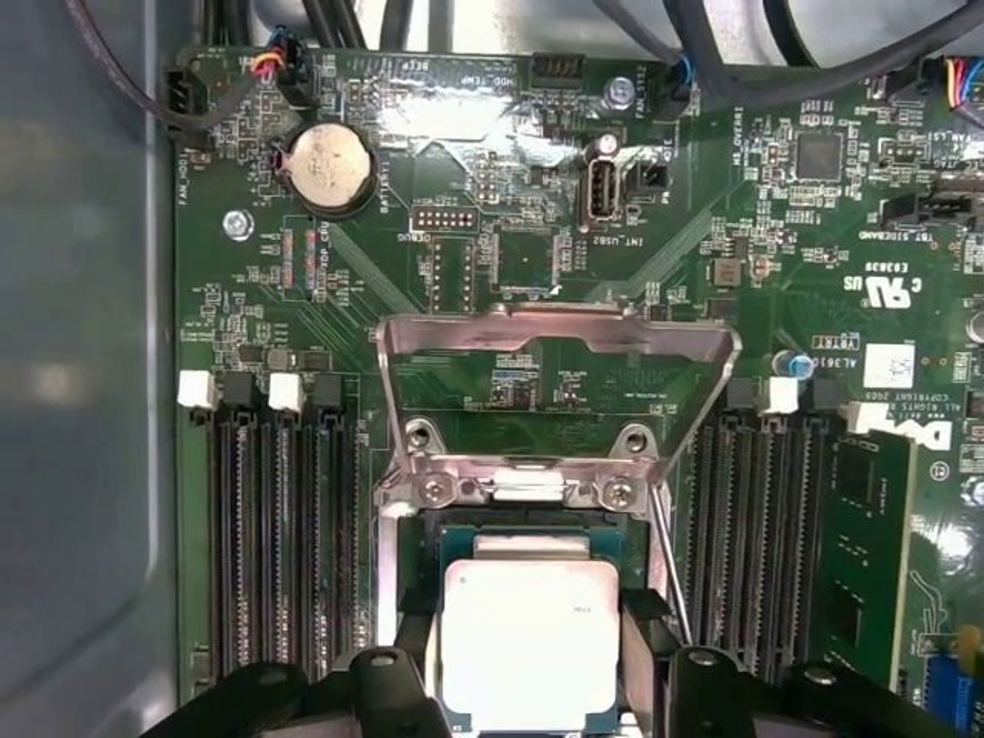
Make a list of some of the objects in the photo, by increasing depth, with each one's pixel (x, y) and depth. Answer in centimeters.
- black cable: [924, 42]; 14.5 cm
- black memory slot: [821, 434]; 15.3 cm
- green motherboard: [829, 503]; 15.5 cm
- black memory slot: [248, 465]; 15.6 cm
- black memory slot: [744, 437]; 15.7 cm
- black memory slot: [758, 521]; 15.9 cm
- black memory slot: [703, 478]; 15.9 cm
- black memory slot: [777, 549]; 16.0 cm
- black memory slot: [308, 609]; 16.0 cm
- black memory slot: [342, 595]; 16.0 cm
- black memory slot: [219, 648]; 16.0 cm
- black memory slot: [717, 594]; 16.1 cm

